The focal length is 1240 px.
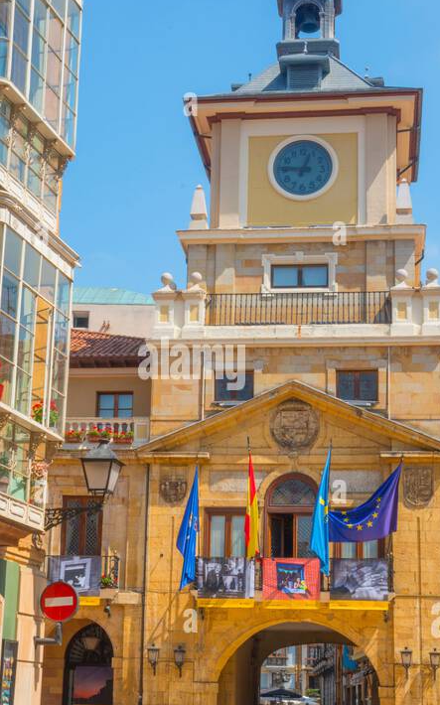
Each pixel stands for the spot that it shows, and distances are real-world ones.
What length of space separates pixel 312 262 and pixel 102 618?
12.2 meters

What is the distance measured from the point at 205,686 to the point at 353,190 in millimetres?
15529

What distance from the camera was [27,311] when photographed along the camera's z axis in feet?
43.1

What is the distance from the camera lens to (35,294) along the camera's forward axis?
13337 millimetres

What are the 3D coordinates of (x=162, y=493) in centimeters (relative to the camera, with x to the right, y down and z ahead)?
(-162, 398, 3467)

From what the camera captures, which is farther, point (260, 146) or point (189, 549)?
point (260, 146)

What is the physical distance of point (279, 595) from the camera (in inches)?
1281

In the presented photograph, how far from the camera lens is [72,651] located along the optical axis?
35.3 metres

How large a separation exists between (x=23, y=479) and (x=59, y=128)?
13.6ft

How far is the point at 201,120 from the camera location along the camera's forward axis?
40294mm

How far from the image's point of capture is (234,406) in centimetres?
3464

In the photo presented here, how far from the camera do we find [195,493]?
32.3m

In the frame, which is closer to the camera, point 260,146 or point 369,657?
point 369,657

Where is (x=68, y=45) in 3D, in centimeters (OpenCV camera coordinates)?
(-177, -357, 1456)

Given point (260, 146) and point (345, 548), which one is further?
point (260, 146)

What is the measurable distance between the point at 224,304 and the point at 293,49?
424 inches

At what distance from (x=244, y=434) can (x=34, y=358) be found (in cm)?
2154

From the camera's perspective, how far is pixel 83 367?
1480 inches

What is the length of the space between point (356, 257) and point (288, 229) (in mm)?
2186

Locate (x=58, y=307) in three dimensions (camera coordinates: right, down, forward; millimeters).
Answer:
(-1840, -512, 14078)

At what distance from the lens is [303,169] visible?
38.9 m
